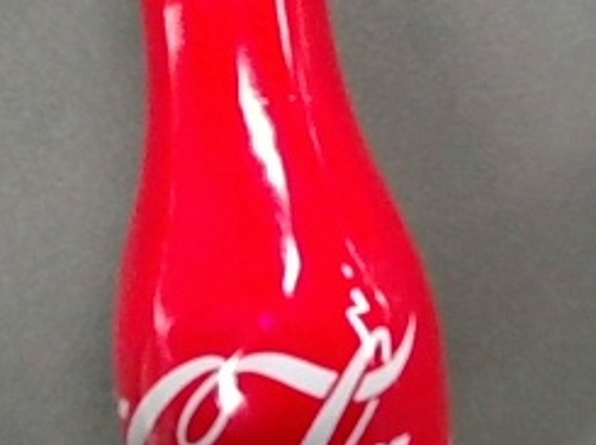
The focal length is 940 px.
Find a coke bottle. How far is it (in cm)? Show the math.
Pixel: (278, 353)
Opposite edges: (120, 306), (426, 282)
Apparent span = sqrt((426 - 120)^2 + (306 - 282)^2) = 307 px
True span: about 4.2 cm
Depth = focal length * true span / apparent span = 940 * 4.2 / 307 = 12.9 cm
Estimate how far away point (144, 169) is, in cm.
13.1
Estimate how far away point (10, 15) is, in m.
0.166
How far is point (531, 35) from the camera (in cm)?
17.5
